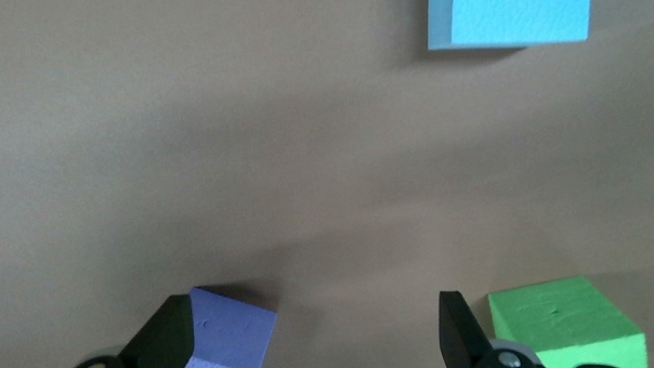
1. Which piece, left or right, would the green block at (x=569, y=324) land in if the picture were sliced top to bottom at a point between the green block at (x=569, y=324) and the purple block at (x=229, y=340)?
A: left B: right
B
2. Which side of the purple block at (x=229, y=340), right or left as the camera sees it, would you poke so that it slides closer to the green block at (x=569, y=324)?
A: left B: right
A
